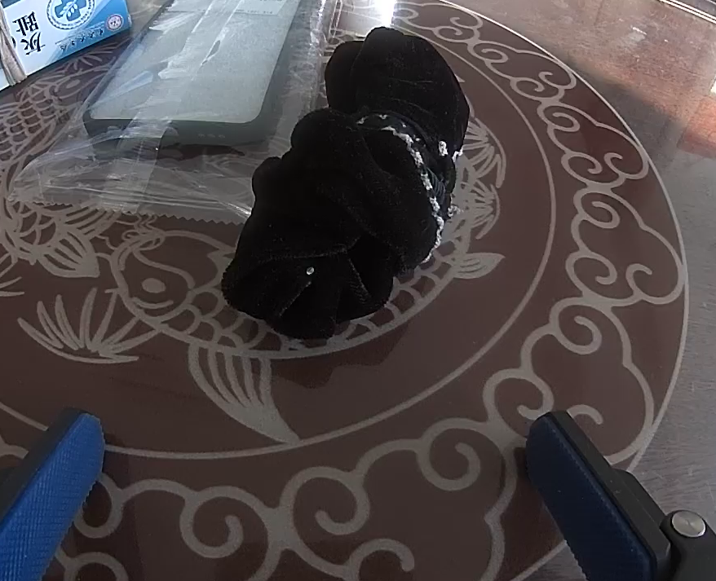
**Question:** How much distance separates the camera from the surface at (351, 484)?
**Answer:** Maybe 4.5 inches.

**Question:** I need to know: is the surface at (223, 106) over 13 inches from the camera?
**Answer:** Nope

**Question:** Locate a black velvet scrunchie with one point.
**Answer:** (353, 209)

